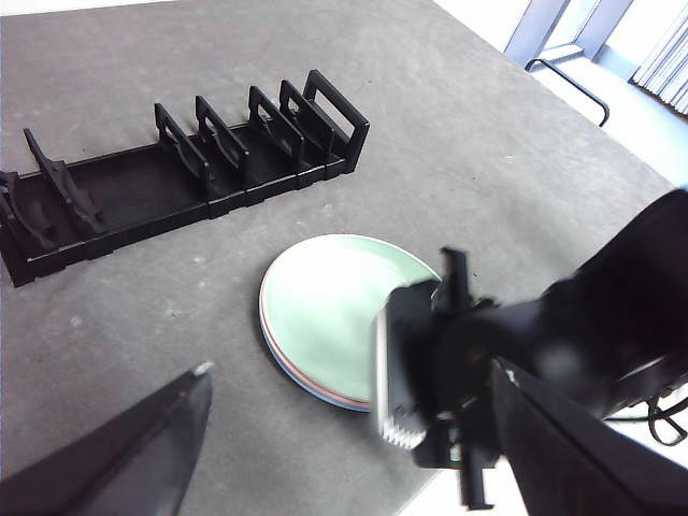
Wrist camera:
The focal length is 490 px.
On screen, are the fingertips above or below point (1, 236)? In the photo, the fingertips are below point (1, 236).
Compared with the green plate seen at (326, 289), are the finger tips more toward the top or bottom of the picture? The finger tips are nearer the bottom of the picture than the green plate seen at (326, 289).
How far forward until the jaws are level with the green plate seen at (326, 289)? Roughly 37.4 centimeters ahead of the tips.
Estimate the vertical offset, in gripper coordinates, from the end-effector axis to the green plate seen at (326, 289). For the arm to point straight at the green plate seen at (326, 289), its up/down shift in gripper coordinates is 14.3 centimeters down.
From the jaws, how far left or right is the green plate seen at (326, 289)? 2.9 centimeters to the left to line up with the green plate seen at (326, 289).
